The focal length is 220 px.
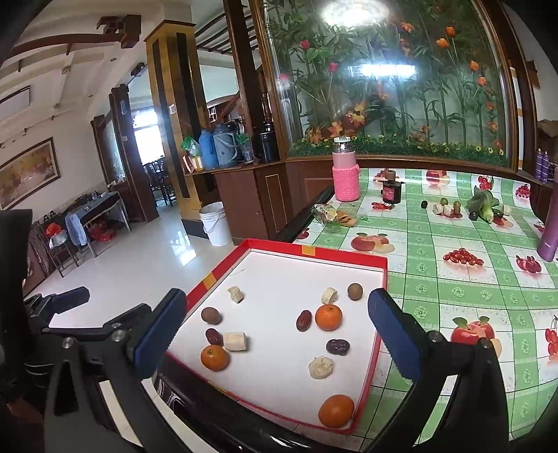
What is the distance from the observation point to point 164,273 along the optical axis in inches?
69.35

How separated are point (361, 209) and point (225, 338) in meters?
0.47

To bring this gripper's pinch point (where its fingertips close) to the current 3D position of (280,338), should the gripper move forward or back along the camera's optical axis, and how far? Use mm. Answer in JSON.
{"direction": "forward", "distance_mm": 109}

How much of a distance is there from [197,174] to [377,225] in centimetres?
173.4

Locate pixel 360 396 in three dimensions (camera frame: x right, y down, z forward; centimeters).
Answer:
(8.3, 16.6, 15.5)

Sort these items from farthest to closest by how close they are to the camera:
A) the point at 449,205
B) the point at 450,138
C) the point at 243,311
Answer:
the point at 450,138
the point at 449,205
the point at 243,311

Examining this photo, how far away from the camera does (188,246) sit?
2.18 meters

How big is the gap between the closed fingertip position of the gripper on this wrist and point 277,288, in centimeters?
19.8

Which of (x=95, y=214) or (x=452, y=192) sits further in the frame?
(x=95, y=214)

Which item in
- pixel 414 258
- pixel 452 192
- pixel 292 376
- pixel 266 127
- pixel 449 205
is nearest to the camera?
pixel 292 376

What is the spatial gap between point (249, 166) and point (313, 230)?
1.20 metres

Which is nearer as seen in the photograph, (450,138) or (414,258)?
(414,258)

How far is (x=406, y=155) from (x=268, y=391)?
1458 mm

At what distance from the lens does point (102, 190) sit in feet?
11.60

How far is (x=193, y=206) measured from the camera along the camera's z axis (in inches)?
85.73

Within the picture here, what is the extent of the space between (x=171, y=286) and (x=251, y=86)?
5.728 feet

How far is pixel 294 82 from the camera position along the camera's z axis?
1.29m

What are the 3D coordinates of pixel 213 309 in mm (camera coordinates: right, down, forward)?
(-86, 108, 268)

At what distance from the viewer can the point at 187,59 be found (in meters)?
1.59

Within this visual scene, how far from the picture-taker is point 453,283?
249 millimetres

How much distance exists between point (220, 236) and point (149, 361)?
202.8 cm

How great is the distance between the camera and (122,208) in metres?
2.98

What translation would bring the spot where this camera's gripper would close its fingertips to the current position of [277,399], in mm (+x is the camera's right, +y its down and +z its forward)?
(0, 135, 38)

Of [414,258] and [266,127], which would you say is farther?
[266,127]

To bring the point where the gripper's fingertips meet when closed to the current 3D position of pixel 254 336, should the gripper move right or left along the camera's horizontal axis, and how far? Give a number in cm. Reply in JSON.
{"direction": "left", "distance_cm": 2.9}

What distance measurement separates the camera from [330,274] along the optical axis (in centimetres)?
33.1

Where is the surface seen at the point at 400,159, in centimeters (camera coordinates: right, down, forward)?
(76.6, -43.7, 112.2)
